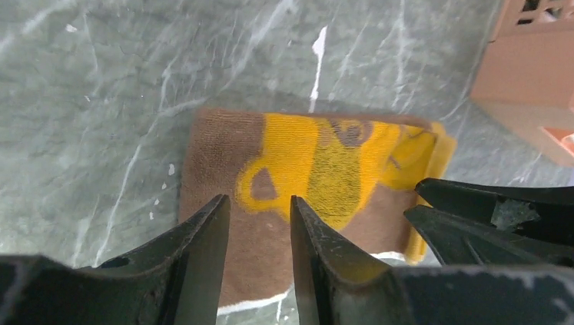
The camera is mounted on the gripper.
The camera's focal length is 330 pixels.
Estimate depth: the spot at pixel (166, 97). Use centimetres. 18.8 cm
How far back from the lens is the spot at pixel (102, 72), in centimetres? 16.8 cm
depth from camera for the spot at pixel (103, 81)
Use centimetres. 16.9 cm
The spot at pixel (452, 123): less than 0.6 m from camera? yes
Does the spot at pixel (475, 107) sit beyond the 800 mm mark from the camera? no
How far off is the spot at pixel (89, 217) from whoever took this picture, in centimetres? 17.9 cm
